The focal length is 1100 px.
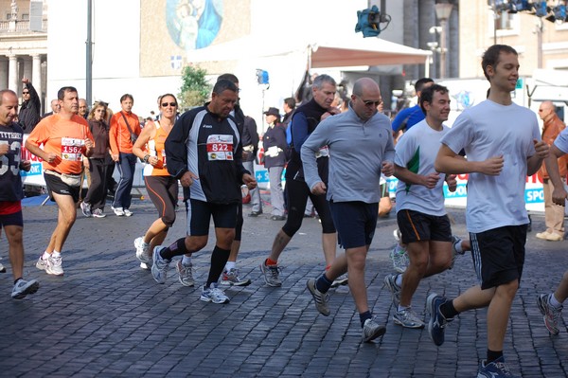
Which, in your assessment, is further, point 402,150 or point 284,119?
point 284,119

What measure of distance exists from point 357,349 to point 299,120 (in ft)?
9.63

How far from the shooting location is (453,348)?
23.6 feet

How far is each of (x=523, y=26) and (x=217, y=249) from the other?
39045 mm

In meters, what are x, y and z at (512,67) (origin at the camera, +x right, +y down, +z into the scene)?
(1.29, -0.69, 6.25)

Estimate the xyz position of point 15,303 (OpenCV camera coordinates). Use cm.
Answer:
(-217, 93, 894)

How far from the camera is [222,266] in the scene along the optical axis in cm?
904

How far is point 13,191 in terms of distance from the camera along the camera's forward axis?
9242mm

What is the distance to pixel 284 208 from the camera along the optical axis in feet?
59.8

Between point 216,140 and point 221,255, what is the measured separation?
94 cm

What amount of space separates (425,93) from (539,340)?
211cm

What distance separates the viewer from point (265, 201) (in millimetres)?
22031

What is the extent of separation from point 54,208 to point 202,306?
37.3 feet

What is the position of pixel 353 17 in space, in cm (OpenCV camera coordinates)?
(332, -818, 5272)

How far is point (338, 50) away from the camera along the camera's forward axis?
73.0 ft

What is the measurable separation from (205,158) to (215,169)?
115 mm

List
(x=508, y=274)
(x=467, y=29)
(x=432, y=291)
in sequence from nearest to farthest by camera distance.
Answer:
(x=508, y=274)
(x=432, y=291)
(x=467, y=29)

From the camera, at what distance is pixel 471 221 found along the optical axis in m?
6.36

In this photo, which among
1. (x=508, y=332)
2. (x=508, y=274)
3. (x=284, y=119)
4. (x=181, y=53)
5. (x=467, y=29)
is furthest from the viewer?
(x=181, y=53)

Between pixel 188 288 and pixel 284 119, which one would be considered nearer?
pixel 188 288

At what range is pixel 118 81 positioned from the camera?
65500 millimetres

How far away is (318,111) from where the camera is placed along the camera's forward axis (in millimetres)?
9625
